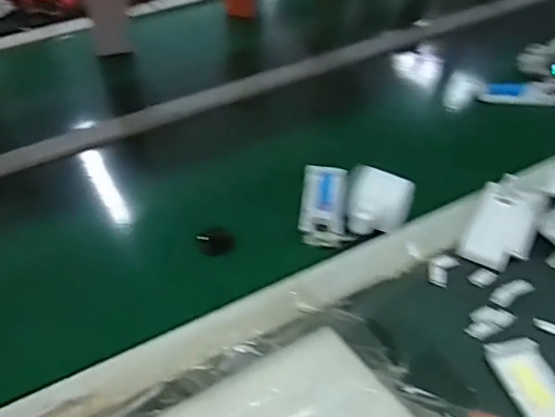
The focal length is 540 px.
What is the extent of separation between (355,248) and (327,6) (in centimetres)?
64.9

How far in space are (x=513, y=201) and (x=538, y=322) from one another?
5.11 inches

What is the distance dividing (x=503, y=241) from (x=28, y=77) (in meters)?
0.681

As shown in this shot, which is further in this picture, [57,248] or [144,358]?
[57,248]

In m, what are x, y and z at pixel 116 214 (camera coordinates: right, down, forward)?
(-0.248, 0.009, 0.802)

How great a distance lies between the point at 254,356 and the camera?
46.4 cm

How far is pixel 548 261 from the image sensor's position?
1.892 ft

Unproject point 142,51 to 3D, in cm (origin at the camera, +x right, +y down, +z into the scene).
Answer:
(-23.0, -26.6, 87.6)

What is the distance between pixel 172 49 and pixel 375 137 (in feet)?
1.217

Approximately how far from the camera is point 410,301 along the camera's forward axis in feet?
1.738

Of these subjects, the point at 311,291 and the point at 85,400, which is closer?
the point at 85,400

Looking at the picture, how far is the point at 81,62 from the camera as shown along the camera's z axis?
822mm

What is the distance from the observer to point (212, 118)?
0.845 metres

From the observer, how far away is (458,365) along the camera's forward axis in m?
0.494

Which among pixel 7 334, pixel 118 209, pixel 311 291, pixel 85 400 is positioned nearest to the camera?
pixel 85 400

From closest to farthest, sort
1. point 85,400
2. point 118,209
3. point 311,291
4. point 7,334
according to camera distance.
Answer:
point 85,400
point 311,291
point 7,334
point 118,209

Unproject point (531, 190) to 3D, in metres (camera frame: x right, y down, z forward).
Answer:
(0.265, -0.021, 0.625)

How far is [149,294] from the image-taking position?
0.820 m

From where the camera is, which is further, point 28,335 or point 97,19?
point 97,19

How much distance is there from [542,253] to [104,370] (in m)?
0.437

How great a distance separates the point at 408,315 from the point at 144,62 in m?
0.604

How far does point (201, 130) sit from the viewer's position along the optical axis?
0.843 metres

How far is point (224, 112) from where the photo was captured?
2.793 feet
